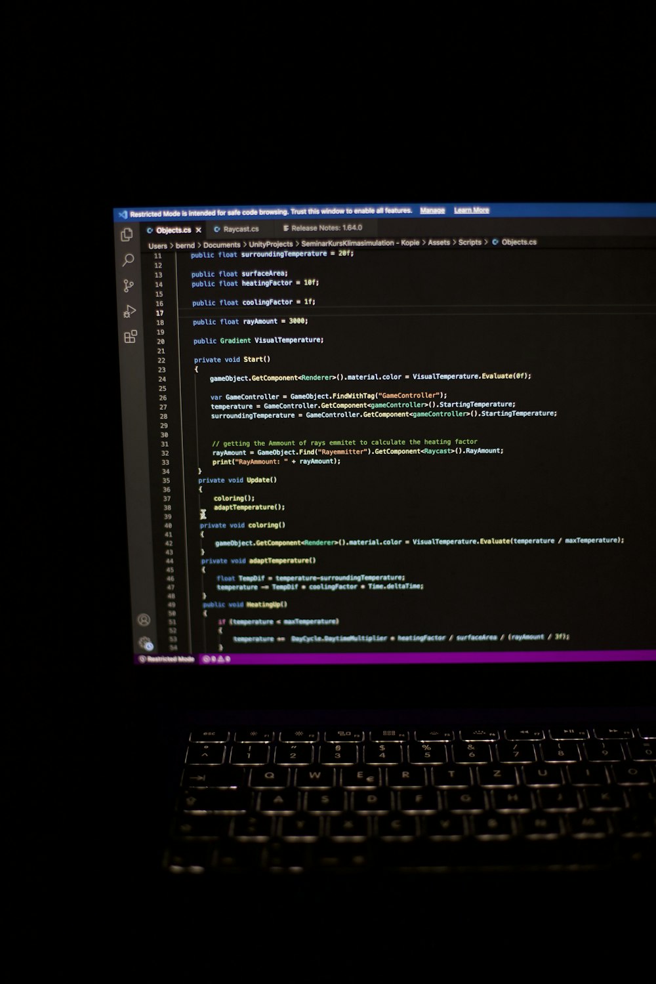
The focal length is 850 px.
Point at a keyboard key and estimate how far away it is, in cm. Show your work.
Position in the image: (214, 777)
Endpoints: (183, 777), (247, 775)
Apparent size = √((247 − 183)² + (777 − 775)²) = 64 px
Actual size ≈ 2.7 cm
Distance = focal length × actual size / apparent size = 850 × 2.7 / 64 = 35.9 cm
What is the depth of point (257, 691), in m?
0.417
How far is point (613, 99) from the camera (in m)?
0.418
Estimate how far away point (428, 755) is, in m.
0.370
